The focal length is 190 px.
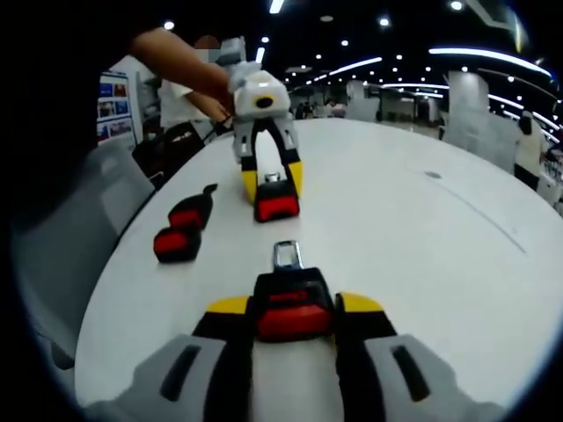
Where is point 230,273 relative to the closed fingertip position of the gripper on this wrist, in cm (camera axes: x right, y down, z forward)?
(-5.6, -0.9, 3.0)

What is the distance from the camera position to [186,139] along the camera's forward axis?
1035 millimetres

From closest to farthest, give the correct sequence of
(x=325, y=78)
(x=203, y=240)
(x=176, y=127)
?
(x=203, y=240) → (x=176, y=127) → (x=325, y=78)

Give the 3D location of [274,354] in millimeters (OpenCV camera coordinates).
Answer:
(-9, 89, 93)

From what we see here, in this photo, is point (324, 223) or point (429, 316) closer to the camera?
point (429, 316)

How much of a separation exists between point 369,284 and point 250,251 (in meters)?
0.116

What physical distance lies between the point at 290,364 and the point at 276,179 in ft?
0.916

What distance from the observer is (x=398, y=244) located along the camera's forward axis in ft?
0.523

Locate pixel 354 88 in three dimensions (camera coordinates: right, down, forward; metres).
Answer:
(2.196, -4.198, 4.804)

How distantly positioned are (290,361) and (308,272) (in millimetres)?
62

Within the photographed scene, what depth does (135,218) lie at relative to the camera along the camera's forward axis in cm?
27.9

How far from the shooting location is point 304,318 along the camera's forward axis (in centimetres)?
9.1

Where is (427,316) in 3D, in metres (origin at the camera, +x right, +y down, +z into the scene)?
(0.102, 0.075, 0.091)

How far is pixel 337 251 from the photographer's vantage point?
0.546 feet

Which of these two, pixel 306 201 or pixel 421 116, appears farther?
pixel 421 116

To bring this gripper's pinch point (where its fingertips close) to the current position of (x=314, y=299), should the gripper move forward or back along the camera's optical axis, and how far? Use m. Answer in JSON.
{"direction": "back", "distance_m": 0.027}

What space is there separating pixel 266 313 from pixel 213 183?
333mm

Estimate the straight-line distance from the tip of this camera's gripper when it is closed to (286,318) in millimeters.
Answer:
35

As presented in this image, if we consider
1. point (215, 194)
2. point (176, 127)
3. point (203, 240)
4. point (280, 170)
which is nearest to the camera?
point (203, 240)

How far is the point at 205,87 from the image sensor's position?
0.824 feet

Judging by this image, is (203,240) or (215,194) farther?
(215,194)

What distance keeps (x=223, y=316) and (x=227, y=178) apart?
34.3 centimetres

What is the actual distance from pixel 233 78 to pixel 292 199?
0.597ft

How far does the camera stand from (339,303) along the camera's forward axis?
0.097 metres

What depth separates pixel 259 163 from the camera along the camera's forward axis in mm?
432

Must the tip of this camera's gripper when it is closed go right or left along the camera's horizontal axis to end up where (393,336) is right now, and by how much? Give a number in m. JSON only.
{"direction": "right", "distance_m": 0.039}

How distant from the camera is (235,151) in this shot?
247 mm
